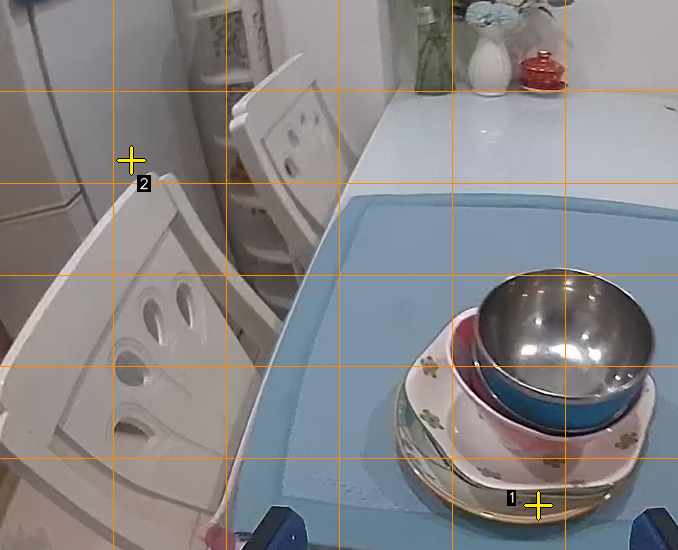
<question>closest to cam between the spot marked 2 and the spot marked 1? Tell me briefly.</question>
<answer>The nearer one is the spot marked 1.</answer>
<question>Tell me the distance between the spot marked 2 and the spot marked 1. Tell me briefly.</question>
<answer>About 1109 mm, straight-line.</answer>
